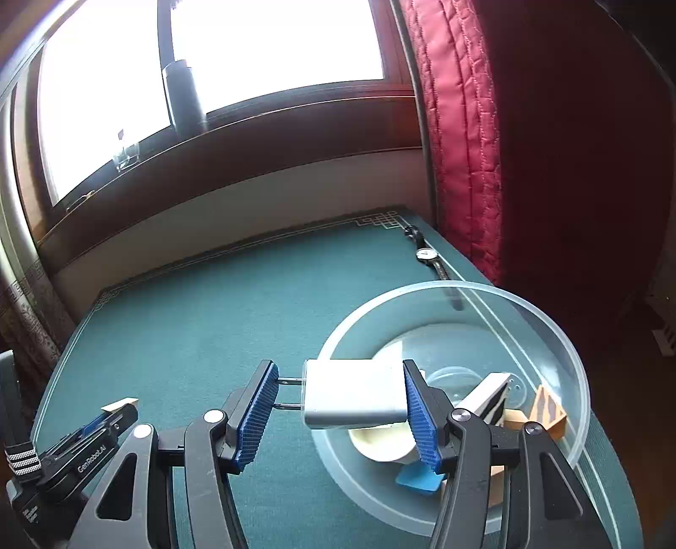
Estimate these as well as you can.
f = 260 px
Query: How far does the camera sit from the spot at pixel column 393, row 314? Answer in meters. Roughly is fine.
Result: 0.25 meters or so.
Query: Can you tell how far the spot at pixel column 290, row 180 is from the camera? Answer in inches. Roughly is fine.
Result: Maybe 17 inches.
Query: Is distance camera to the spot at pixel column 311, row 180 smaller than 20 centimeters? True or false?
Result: False.
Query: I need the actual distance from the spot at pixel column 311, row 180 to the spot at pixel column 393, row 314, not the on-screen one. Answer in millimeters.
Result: ~326 millimeters
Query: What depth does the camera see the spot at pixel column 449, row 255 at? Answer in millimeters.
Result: 344 millimeters, roughly.
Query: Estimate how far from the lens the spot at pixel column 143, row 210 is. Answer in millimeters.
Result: It's 395 millimeters away.
